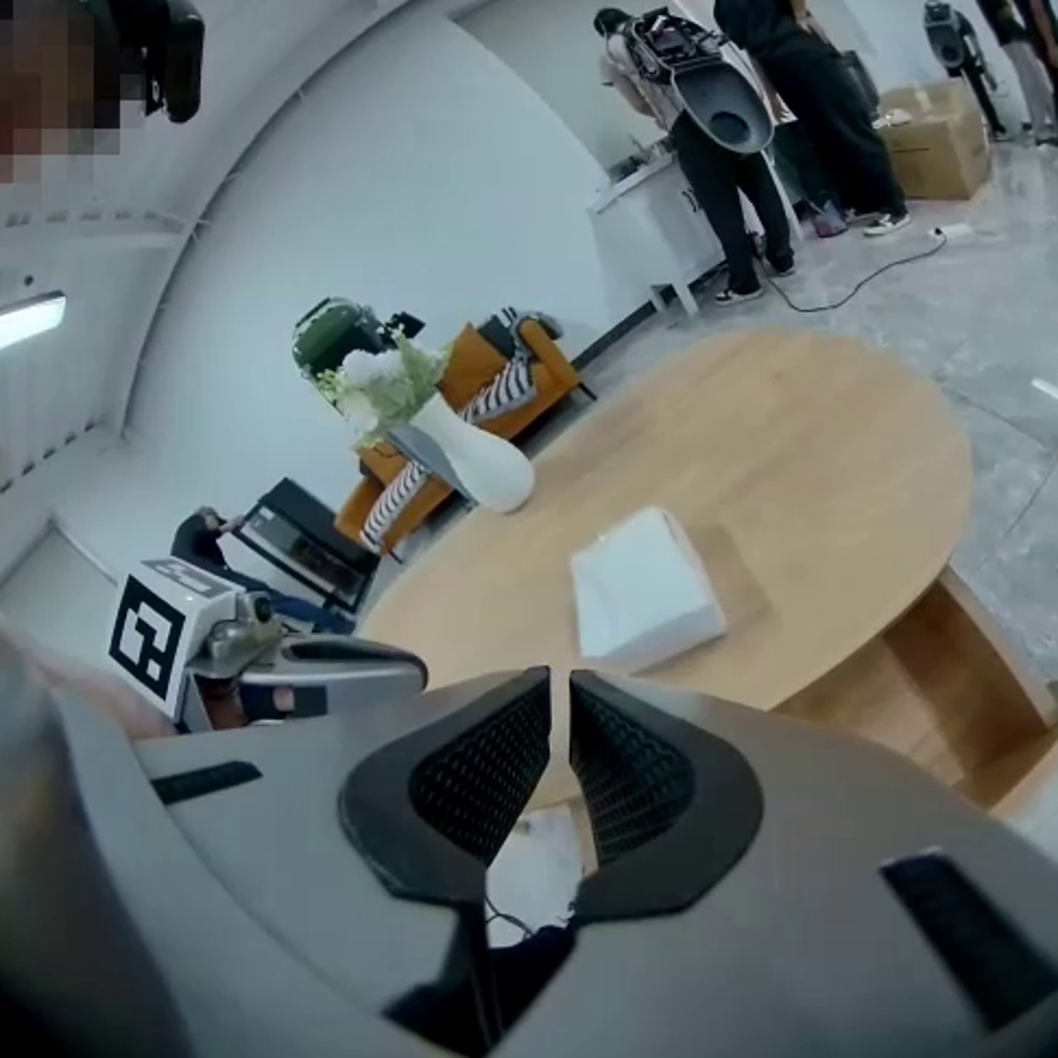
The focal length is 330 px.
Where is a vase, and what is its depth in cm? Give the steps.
Pixel: (478, 463)
Edge pixels: (413, 417), (527, 498)
Size in the image = sqrt((527 - 413)^2 + (498 - 417)^2) = 140 px
Real size ≈ 19.9 cm
Distance from the camera = focal length * real size / size in the image = 330 * 19.9 / 140 = 46.9 cm
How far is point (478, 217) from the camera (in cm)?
152.5
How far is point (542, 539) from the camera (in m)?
0.42
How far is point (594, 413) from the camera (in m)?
0.54
